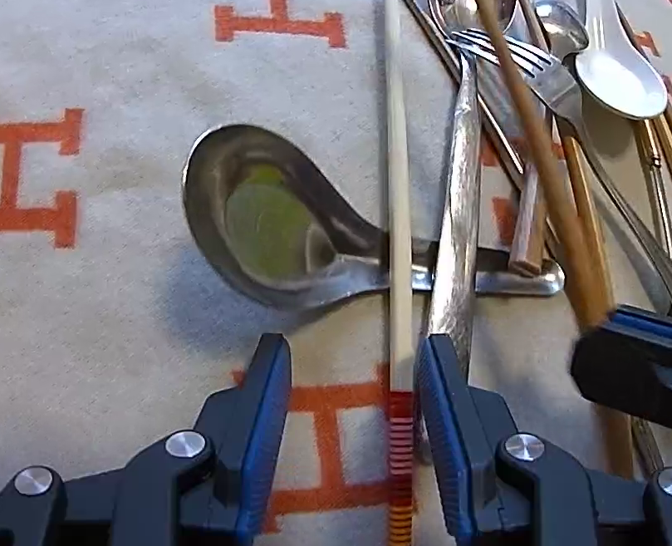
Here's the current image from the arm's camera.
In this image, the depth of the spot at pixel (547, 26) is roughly 18.7 cm.
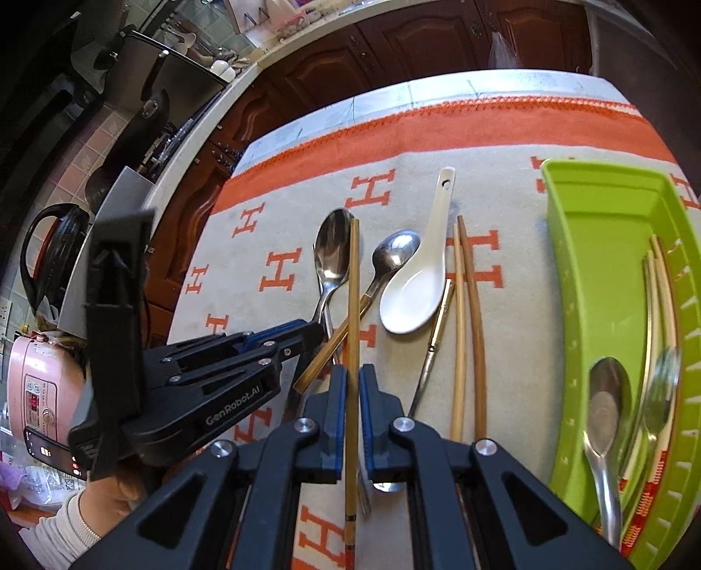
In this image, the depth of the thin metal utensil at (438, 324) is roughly 16.0 cm.
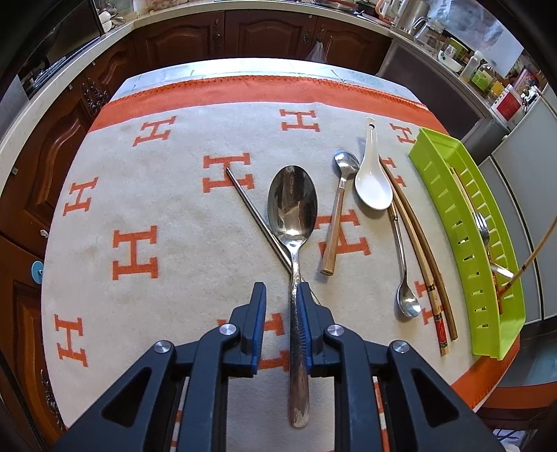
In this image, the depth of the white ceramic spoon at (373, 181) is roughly 19.9 cm.
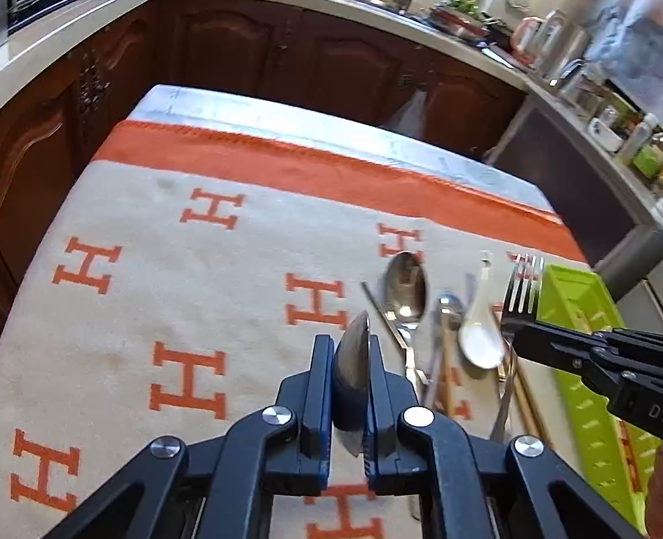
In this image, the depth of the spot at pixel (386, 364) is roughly 24.9 cm.
